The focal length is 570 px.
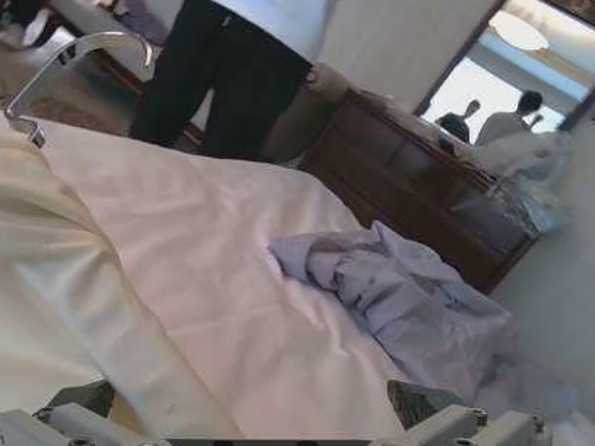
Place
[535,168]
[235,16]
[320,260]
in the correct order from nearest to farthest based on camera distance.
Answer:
[320,260] < [235,16] < [535,168]

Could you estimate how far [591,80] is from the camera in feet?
9.849

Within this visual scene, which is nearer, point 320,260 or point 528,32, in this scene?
point 320,260

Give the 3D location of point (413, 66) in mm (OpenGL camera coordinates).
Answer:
(632, 869, -3345)

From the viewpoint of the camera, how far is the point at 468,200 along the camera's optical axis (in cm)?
276.6

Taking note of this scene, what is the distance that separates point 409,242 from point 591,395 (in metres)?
2.467

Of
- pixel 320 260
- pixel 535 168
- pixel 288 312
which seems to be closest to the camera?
pixel 288 312

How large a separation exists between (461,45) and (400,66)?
33.0 centimetres

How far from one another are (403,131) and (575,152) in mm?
884

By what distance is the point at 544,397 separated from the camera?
1111 millimetres

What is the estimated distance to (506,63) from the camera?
3.140m

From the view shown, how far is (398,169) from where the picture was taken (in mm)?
2902

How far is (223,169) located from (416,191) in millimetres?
1853

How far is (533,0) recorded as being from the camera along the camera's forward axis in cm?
310.1

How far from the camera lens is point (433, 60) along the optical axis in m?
3.304

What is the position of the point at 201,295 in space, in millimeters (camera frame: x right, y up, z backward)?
(-102, -77, -599)

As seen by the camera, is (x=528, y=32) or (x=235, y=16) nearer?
(x=235, y=16)

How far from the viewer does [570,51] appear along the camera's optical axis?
303.5 centimetres

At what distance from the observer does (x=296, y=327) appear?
27.32 inches

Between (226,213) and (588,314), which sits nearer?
(226,213)

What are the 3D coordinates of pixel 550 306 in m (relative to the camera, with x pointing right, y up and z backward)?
(1.284, -0.435, -3.081)

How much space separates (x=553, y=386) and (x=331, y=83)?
6.799ft

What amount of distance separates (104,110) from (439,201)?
1.955 meters
